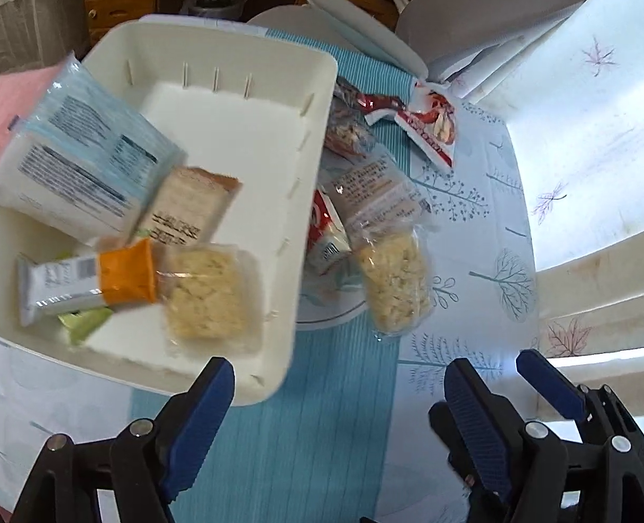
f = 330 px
which is nearer, the surface at 399,471 or the surface at 427,364

the surface at 399,471

camera to the surface at 529,301 distance pls

0.378m

distance camera the surface at 106,419

0.203m

How far is the surface at 427,364 to the surface at 575,201?

0.312m

Taking 0.12m as the threshold, is the surface at 415,318 beyond it from the camera?

yes

which is nearer, the surface at 575,201 or the surface at 290,327

the surface at 290,327

